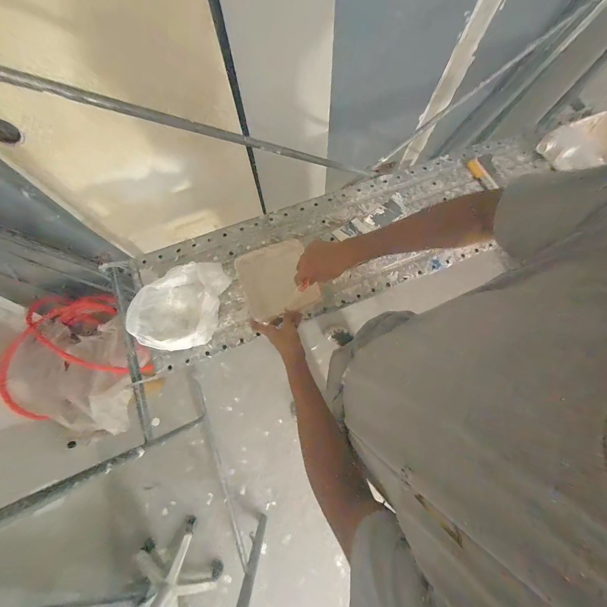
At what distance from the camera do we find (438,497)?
21.0 centimetres

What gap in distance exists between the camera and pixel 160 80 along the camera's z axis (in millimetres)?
636

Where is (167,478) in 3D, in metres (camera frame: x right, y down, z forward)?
(-0.711, 0.914, 1.348)

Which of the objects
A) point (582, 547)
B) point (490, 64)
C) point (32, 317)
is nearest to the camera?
point (582, 547)

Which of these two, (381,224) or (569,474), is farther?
(381,224)

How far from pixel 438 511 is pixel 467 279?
1.336 m

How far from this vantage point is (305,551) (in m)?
1.274

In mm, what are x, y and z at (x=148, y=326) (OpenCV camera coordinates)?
(-378, 57, 627)

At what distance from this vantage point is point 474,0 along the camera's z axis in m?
0.808

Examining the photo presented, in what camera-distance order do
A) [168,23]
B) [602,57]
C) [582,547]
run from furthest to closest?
[602,57] → [168,23] → [582,547]

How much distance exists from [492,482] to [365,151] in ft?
5.013

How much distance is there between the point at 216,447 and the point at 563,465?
4.803 ft

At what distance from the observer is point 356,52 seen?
38.86 inches

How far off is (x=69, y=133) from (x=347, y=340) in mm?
1351

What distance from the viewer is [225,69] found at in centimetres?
67.8

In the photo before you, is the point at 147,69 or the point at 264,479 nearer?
the point at 147,69

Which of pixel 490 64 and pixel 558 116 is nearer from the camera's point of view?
pixel 558 116

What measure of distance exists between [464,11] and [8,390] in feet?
7.091

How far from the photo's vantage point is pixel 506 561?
159 mm

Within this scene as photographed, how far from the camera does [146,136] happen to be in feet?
2.387

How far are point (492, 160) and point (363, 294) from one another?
0.638 metres

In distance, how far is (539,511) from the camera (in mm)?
158

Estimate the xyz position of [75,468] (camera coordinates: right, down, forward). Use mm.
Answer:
(-980, 711, 1107)
